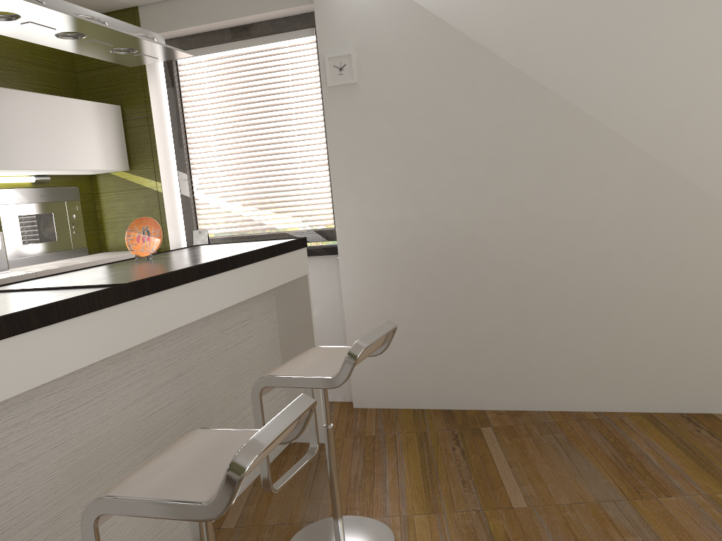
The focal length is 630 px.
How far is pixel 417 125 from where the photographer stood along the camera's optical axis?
140 inches

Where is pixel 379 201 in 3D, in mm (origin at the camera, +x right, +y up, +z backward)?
(110, 409, -3685)

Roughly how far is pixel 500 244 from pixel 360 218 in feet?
2.73

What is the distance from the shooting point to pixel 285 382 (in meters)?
2.15

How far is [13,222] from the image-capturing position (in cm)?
371

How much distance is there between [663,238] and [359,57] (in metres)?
1.94

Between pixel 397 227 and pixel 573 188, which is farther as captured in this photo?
pixel 397 227

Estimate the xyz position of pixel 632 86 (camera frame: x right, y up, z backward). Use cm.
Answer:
(139, 94, -321)

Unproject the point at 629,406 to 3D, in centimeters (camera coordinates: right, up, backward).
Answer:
(148, -75, -345)

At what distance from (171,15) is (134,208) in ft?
4.24

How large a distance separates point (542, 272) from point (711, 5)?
154 cm

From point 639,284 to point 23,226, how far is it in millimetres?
3573

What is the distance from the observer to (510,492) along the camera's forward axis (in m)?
2.70

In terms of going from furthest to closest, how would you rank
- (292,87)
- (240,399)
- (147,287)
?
(292,87), (240,399), (147,287)

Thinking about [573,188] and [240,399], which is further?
[573,188]

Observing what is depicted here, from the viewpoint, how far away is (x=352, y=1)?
3.56 metres

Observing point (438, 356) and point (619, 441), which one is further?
point (438, 356)

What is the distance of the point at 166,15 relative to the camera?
4024mm

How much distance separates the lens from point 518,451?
310 cm

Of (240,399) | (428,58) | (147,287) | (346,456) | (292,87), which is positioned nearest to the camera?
(147,287)

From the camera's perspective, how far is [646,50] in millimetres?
3164

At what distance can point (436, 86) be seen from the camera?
3.49m

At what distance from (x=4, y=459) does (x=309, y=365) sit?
980 mm
